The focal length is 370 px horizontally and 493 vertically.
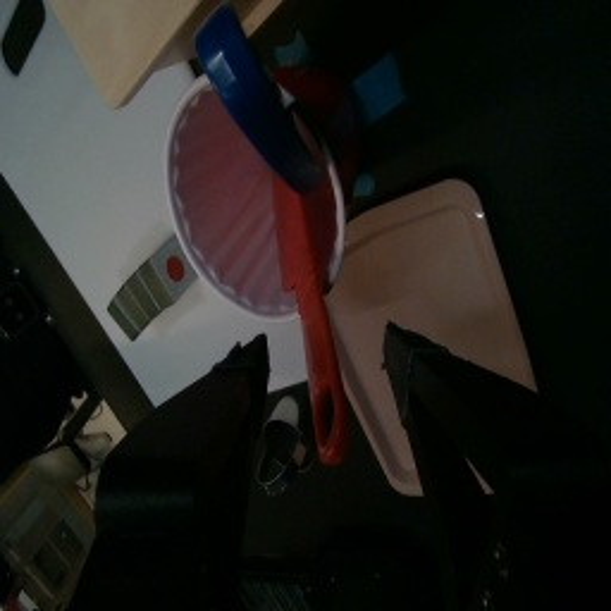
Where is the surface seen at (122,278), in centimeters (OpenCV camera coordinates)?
(-20.2, -2.3, 40.6)

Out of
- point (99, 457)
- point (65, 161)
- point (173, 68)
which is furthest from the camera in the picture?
point (99, 457)

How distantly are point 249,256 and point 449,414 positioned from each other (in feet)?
0.533

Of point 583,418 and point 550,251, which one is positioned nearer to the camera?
point 550,251

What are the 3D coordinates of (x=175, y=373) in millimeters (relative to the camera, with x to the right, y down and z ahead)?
(-158, 60, 444)

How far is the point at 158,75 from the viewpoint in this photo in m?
0.296

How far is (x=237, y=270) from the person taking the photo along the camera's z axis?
0.226 meters

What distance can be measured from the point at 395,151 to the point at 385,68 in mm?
42

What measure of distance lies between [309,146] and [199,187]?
89mm

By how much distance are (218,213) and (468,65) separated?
166mm

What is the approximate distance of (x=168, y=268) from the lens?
0.334m

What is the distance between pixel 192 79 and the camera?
288 millimetres

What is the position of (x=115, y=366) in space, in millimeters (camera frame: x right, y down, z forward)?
(-248, 58, 478)

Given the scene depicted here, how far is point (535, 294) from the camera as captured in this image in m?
0.265

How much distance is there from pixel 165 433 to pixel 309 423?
31.2 cm

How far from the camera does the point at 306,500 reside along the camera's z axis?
0.450 metres

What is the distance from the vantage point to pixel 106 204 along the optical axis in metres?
0.371

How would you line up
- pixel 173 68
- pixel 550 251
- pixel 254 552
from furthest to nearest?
pixel 254 552, pixel 173 68, pixel 550 251

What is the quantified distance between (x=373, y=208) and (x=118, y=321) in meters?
0.267

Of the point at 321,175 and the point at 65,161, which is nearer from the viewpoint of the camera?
the point at 321,175

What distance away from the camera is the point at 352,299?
0.319 metres

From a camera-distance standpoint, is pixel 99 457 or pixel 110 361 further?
pixel 99 457

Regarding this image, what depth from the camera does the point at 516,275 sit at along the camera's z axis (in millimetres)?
265
